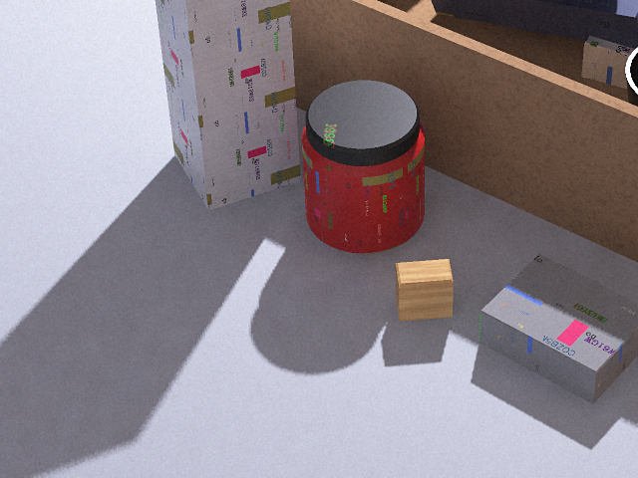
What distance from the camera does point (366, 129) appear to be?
1.127 meters

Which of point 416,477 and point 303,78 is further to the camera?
point 303,78

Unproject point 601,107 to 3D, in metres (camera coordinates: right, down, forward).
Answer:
(0.180, -0.084, 1.100)

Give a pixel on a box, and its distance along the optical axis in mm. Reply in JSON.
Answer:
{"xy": [562, 328], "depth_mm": 1079}

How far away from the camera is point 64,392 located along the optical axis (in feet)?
3.597

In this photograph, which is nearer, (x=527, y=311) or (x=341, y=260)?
(x=527, y=311)

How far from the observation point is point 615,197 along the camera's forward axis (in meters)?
1.139

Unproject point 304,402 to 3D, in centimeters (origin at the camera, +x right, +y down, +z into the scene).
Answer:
(-0.9, 10.3, 108.2)

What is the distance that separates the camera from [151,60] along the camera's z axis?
4.418 ft

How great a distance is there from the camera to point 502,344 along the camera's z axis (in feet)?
3.600

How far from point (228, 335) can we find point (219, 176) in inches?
5.05

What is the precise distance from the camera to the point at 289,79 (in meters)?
1.170

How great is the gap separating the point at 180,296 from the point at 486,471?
248 mm

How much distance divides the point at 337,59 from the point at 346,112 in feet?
0.341

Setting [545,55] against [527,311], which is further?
[545,55]

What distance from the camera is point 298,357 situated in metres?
1.111

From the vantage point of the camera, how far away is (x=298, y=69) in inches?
49.97

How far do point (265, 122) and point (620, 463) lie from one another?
34.0cm
